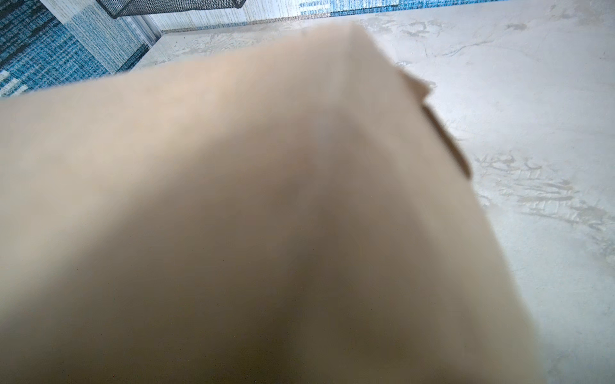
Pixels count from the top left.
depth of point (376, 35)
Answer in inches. 14.2 inches
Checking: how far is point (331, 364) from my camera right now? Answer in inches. 2.4 inches
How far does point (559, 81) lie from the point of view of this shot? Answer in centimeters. 24.8 centimeters
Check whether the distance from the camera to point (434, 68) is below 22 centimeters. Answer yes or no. No
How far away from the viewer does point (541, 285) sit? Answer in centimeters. 16.7 centimeters
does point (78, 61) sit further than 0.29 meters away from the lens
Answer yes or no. Yes
